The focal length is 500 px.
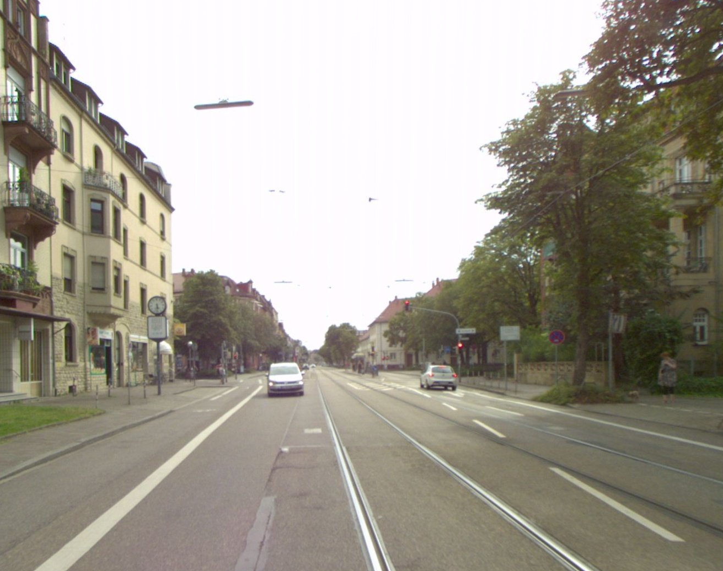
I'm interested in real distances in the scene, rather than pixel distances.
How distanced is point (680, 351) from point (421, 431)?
1463 centimetres

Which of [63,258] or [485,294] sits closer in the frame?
[63,258]

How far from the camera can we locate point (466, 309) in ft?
163

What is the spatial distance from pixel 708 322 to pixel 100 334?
101 feet

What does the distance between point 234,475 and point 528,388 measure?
1041 inches

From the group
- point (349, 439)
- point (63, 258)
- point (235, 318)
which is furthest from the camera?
point (235, 318)

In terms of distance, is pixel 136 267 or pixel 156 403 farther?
pixel 136 267

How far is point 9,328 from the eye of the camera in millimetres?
18210

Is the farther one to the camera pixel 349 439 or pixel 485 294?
pixel 485 294

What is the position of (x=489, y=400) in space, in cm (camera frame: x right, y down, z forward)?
(576, 545, 2404)

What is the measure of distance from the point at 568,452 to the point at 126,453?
8495 millimetres

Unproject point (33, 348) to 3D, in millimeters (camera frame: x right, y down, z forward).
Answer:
(-14470, 2595, 19992)

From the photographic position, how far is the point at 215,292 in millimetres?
59784

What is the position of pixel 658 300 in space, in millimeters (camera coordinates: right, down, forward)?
(12628, 891, 24459)

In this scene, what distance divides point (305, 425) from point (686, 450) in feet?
27.8

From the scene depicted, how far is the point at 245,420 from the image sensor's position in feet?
46.4

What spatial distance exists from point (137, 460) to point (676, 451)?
10183mm

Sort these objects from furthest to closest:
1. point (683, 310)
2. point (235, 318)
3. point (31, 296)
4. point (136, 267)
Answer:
point (235, 318) → point (136, 267) → point (683, 310) → point (31, 296)

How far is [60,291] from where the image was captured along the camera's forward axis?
74.1 ft

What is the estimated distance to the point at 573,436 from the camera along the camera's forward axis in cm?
1190

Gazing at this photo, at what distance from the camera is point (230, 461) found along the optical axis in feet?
26.7

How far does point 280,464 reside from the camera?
27.0 feet

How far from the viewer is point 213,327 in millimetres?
59404
